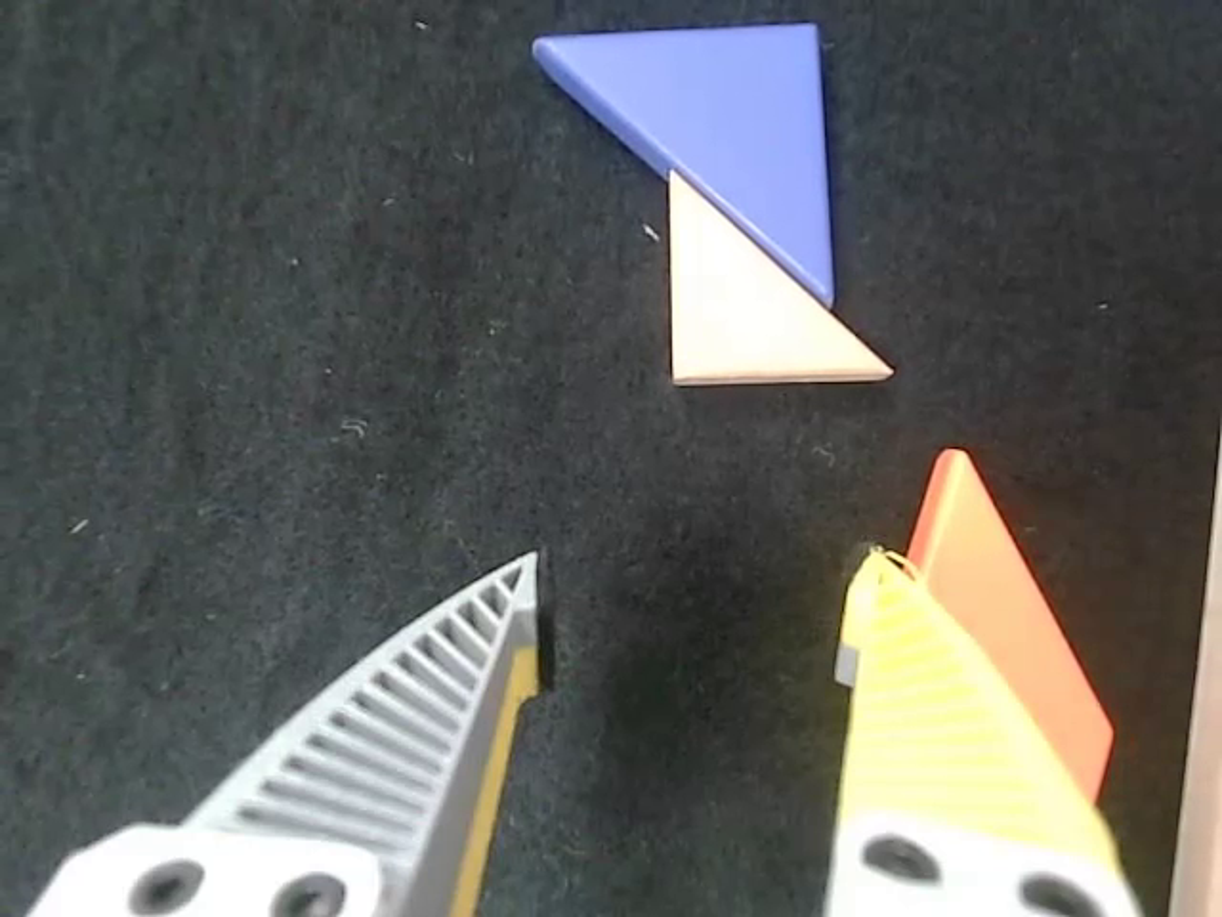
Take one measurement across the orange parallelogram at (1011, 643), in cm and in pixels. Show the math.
Physical size ≈ 5.3 cm
Edge pixels: (928, 486), (1095, 801)
Size in pixels = √((1095 - 928)² + (801 - 486)²) = 357 px
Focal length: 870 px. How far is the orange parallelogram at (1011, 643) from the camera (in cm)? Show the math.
Distance from the camera = focal length · physical size / size in pixels = 870 · 5.3 / 357 = 12.9 cm
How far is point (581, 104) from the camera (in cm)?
14.9
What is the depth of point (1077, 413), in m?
0.142
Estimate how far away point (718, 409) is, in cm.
14.6
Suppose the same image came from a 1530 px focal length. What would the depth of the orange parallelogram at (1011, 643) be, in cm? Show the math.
Distance from the camera = focal length · physical size / size in pixels = 1530 · 5.3 / 357 = 22.7 cm
